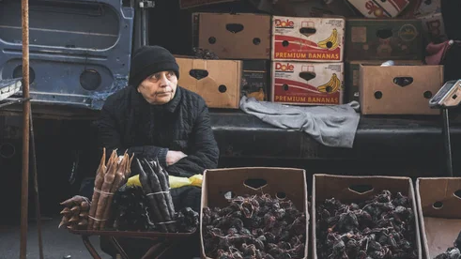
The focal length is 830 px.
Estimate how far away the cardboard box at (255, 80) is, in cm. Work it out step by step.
Opposite edges: (258, 59), (258, 100)
Physical span ≈ 31.3 cm
Apparent span = 100 - 59 = 41 px
Distance = focal length * physical span / apparent span = 830 * 31.3 / 41 = 633.6 cm
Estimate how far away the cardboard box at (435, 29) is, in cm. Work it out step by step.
Opposite edges: (430, 14), (437, 42)
Physical span ≈ 23.6 cm
Apparent span = sqrt((437 - 430)^2 + (42 - 14)^2) = 29 px
Distance = focal length * physical span / apparent span = 830 * 23.6 / 29 = 675.4 cm
